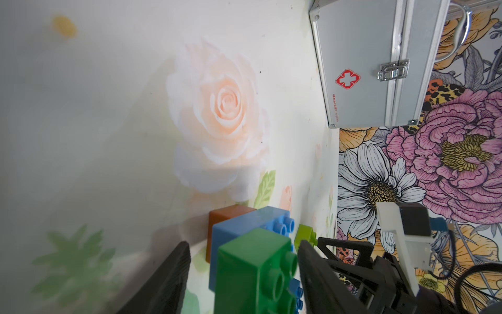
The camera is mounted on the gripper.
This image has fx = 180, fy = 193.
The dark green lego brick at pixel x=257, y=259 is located 3.7 centimeters from the end effector's fingertips.
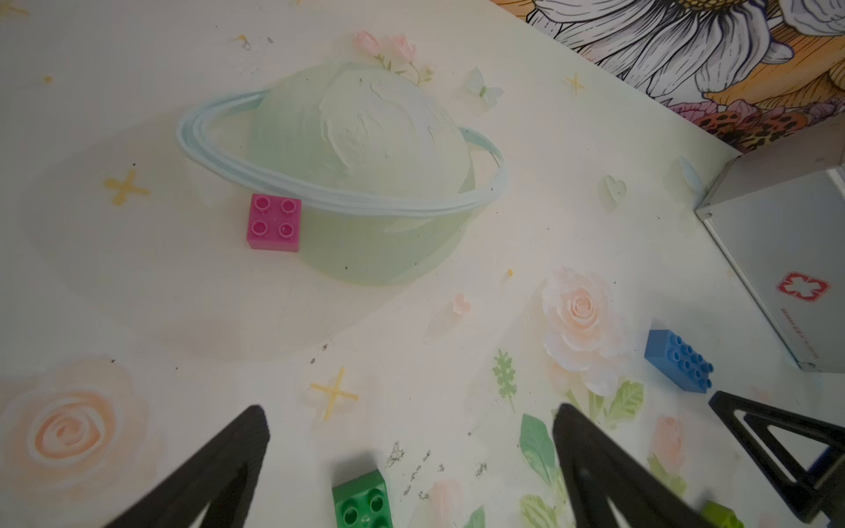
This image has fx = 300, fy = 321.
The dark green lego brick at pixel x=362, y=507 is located 12.5 centimeters from the end effector's fingertips.
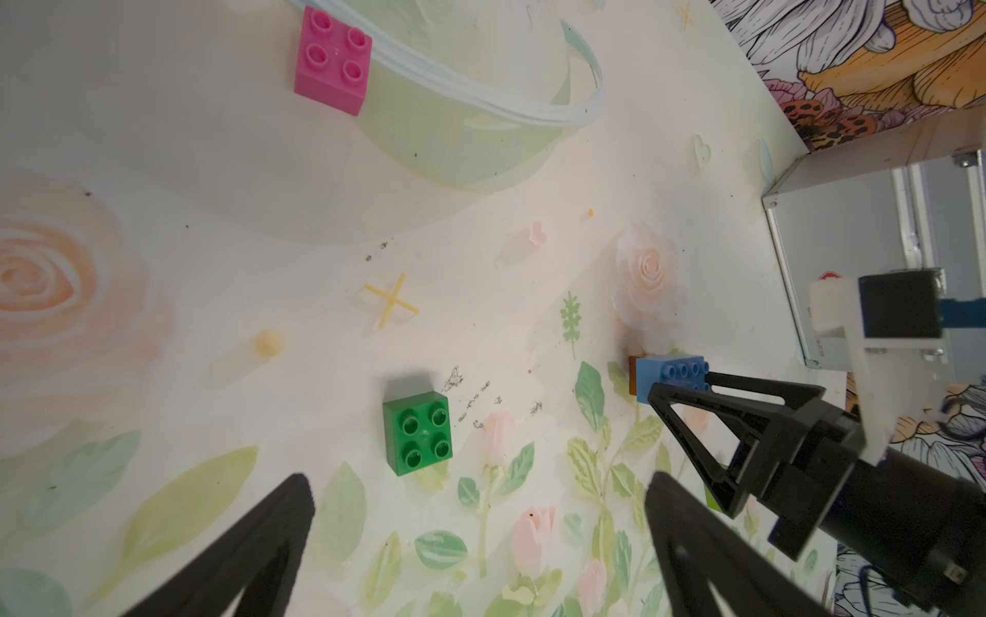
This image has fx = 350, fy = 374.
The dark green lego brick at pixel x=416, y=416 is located 9.0 centimeters from the end effector's fingertips.
